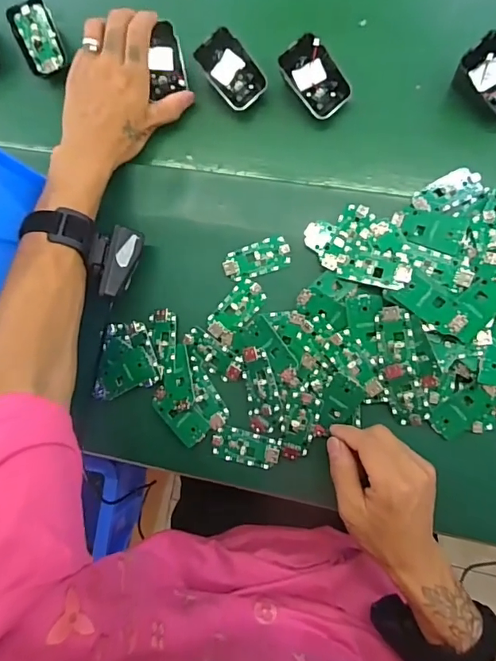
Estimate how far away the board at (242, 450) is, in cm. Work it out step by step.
Endpoints: (211, 439), (279, 455)
Real span ≈ 6.7 cm
Span in pixels = √((279 − 211)² + (455 − 439)²) = 70 px
Focal length ≈ 460 px
Distance from the camera = focal length × real span / span in pixels = 460 × 6.7 / 70 = 44.0 cm
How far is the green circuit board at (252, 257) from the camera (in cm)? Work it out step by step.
Endpoints: (223, 271), (290, 248)
Real span ≈ 6.7 cm
Span in pixels = √((290 − 223)² + (271 − 248)²) = 71 px
Distance from the camera = focal length × real span / span in pixels = 460 × 6.7 / 71 = 43.4 cm
